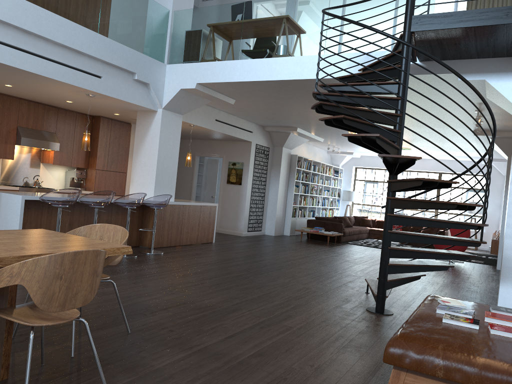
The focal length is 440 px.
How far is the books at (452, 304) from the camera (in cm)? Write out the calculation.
Endpoints: (437, 300), (466, 306)
True size ≈ 24.2 cm
Size in pixels = √((466 - 437)² + (306 - 300)²) = 30 px
Depth = focal length · true size / size in pixels = 440 · 24.2 / 30 = 354.9 cm
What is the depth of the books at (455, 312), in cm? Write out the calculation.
Endpoints: (436, 308), (474, 314)
True size ≈ 29.0 cm
Size in pixels = √((474 - 436)² + (314 - 308)²) = 38 px
Depth = focal length · true size / size in pixels = 440 · 29.0 / 38 = 335.8 cm
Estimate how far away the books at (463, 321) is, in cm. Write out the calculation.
Endpoints: (442, 317), (478, 325)
True size ≈ 25.3 cm
Size in pixels = √((478 - 442)² + (325 - 317)²) = 37 px
Depth = focal length · true size / size in pixels = 440 · 25.3 / 37 = 300.9 cm
